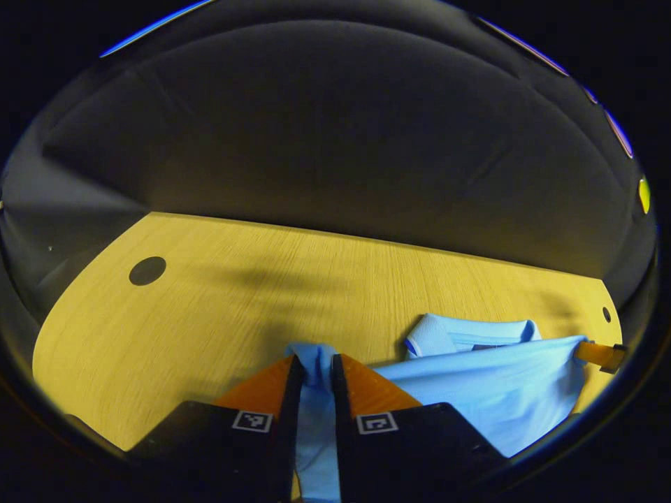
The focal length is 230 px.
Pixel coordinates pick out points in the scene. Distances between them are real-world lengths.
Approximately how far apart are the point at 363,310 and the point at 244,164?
0.631ft

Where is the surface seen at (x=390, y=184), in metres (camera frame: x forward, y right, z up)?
(0.190, 0.050, 0.069)

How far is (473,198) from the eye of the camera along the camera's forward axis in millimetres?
183

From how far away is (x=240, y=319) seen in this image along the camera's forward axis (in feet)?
0.565

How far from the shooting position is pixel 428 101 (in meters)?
0.114

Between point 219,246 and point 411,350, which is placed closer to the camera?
point 411,350

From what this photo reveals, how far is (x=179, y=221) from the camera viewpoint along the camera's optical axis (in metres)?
0.280

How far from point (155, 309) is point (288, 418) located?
18.7cm

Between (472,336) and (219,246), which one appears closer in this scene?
(472,336)

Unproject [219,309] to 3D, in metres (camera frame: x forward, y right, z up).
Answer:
(0.177, -0.104, -0.059)

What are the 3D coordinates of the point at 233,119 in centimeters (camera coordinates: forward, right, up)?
(14.1, -8.2, 12.6)

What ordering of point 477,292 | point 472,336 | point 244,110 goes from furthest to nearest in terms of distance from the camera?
point 477,292, point 472,336, point 244,110

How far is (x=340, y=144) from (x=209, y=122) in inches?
4.67

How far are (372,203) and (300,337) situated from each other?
0.518 feet

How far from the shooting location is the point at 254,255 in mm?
238

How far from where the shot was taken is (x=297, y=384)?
0.092 meters

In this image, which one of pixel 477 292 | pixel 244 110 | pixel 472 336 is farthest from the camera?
pixel 477 292

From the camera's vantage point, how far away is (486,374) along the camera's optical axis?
125mm

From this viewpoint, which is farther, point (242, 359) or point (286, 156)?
point (286, 156)

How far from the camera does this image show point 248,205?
249 mm

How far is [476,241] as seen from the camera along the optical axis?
242 mm

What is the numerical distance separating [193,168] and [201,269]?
0.427 ft

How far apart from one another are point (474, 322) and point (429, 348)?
0.210 feet
